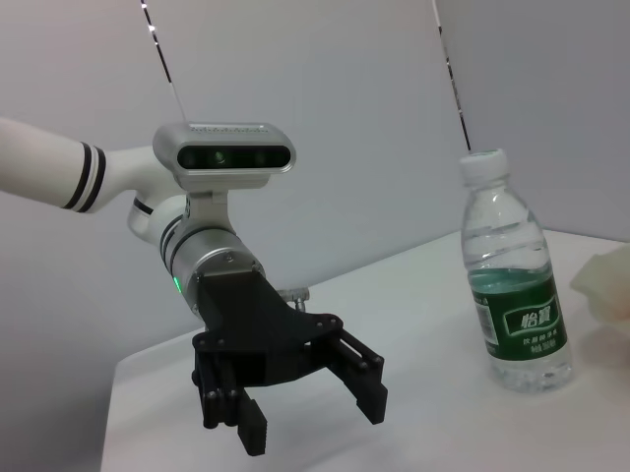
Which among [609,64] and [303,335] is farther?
[609,64]

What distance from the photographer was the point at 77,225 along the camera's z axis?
32.19 inches

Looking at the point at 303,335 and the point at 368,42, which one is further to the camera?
the point at 368,42

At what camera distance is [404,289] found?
771 millimetres

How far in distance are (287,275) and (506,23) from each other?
0.46m

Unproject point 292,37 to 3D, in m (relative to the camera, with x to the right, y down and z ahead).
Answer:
(-0.041, -0.286, 0.854)

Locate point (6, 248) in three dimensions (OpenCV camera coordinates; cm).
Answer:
(-41.7, 1.4, 79.7)

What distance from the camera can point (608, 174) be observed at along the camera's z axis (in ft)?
2.26

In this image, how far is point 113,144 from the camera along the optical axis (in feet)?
2.67

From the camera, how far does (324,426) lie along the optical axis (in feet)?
1.62

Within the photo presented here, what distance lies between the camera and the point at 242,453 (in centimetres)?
49.0

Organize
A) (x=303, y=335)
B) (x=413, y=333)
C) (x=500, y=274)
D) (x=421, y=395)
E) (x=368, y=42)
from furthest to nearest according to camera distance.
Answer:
(x=368, y=42), (x=413, y=333), (x=421, y=395), (x=500, y=274), (x=303, y=335)

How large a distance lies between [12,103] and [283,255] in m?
0.41

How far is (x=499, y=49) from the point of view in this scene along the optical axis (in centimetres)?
79.8

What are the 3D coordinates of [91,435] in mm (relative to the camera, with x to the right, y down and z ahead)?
(-331, 284, 864)

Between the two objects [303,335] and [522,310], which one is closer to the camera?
[303,335]

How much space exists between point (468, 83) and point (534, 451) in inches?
25.06

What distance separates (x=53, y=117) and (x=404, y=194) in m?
0.51

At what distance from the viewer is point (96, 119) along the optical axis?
804 millimetres

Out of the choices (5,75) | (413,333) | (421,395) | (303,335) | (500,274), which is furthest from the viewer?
(5,75)

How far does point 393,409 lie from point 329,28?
1.920 feet

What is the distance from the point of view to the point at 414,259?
89.2 cm

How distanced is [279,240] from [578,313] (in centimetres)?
46.0
